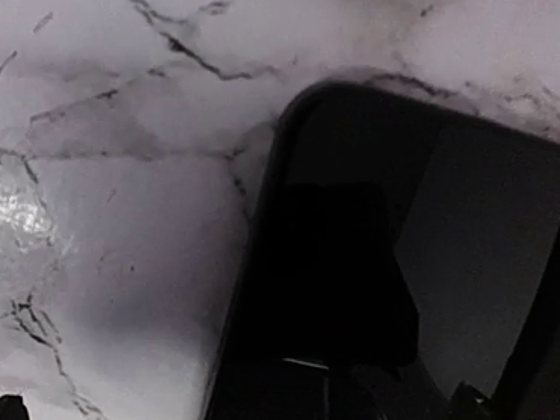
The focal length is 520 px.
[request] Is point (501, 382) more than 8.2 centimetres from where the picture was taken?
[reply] Yes
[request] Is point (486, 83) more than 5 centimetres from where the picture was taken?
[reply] Yes
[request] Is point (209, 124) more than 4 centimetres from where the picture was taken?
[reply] Yes
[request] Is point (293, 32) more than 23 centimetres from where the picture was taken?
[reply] No
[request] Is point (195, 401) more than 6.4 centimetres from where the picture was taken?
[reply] Yes
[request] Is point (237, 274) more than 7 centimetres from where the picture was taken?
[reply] Yes
